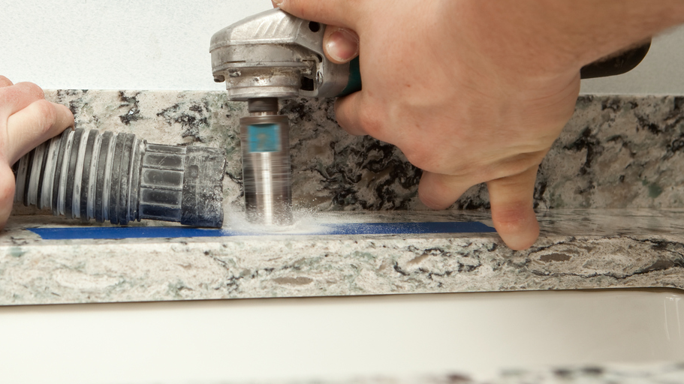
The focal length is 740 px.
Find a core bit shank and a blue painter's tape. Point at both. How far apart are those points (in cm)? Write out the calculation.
Core bit shank: pixel (266, 163), depth ~ 51.8 cm
Blue painter's tape: pixel (226, 232), depth ~ 50.0 cm
Difference in the image plane ~ 5.4 cm
Depth difference = 51.8 - 50.0 = 1.8 cm
Total distance = sqrt(difference in the image plane**2 + depth difference**2) = sqrt(5.4**2 + 1.8**2) = 5.7 cm
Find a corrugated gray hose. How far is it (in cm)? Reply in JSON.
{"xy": [94, 172], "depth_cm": 49.6}
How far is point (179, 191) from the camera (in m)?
0.501
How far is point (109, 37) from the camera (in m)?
0.596
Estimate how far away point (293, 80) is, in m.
0.504
